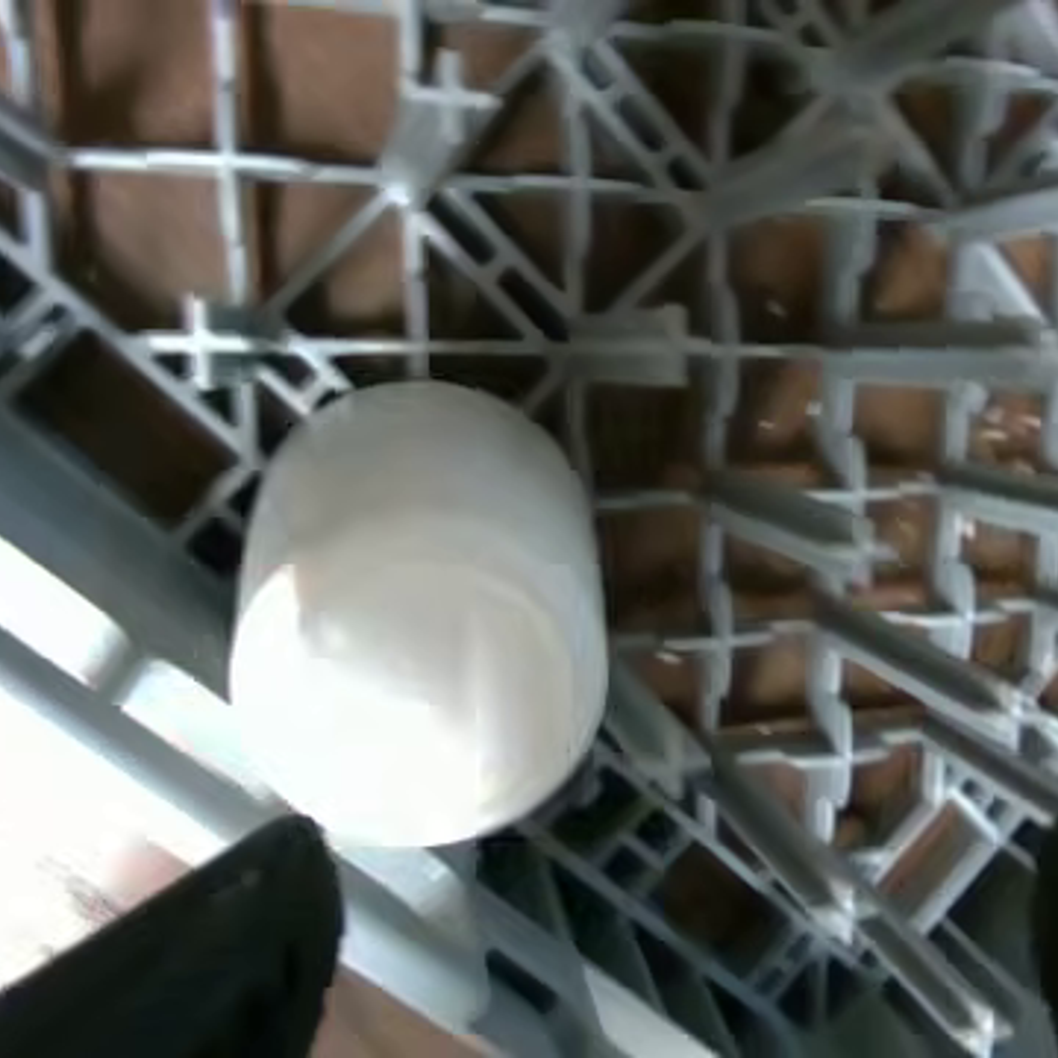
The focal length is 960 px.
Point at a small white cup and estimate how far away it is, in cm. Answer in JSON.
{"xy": [421, 609], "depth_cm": 14.6}
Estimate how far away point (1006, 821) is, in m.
0.305
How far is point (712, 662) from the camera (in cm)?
25.5
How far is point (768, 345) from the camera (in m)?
0.261
